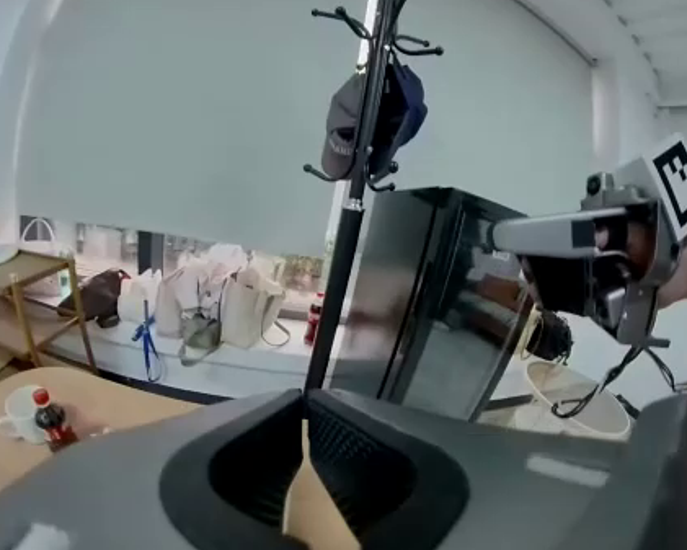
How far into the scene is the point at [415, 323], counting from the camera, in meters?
0.526 meters
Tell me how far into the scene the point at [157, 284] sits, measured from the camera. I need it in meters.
0.795 meters
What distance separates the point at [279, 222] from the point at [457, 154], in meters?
0.899 meters
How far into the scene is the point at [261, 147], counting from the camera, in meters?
0.881 meters
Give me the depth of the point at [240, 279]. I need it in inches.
37.6 inches
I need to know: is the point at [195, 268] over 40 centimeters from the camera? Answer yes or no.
yes
